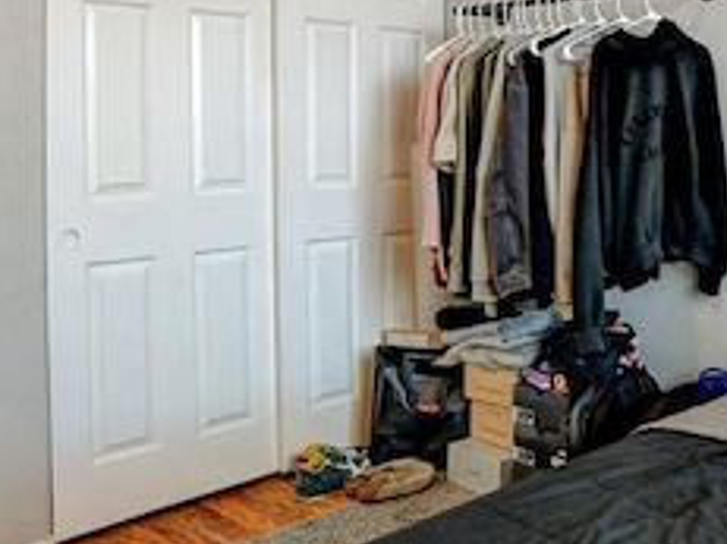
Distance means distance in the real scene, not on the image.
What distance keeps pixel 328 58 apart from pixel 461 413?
138 cm

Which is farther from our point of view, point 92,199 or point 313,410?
point 313,410

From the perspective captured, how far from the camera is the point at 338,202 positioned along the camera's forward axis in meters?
3.43

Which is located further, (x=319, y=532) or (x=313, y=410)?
(x=313, y=410)

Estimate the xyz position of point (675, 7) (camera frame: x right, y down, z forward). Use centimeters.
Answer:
(102, -86, 273)

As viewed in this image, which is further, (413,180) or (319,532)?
(413,180)

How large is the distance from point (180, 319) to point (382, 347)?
729 mm

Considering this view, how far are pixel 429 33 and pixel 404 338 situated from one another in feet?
3.98

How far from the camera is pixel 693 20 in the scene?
2.68m

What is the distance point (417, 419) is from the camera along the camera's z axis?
336 cm

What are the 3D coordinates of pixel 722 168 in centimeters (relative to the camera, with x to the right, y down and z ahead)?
(110, -31, 259)

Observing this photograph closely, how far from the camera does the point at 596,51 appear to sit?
2.68 m

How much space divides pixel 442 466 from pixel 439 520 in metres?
1.81

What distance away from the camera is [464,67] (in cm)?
302

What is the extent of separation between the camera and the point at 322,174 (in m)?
3.37

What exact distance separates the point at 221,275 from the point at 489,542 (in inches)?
76.5

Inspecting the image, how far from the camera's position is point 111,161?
294 cm

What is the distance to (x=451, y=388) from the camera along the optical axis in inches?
131

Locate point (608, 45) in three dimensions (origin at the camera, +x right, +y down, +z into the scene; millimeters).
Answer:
(765, -706, 2659)

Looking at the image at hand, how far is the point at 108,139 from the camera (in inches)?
115

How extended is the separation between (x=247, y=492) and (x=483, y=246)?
1.16 meters
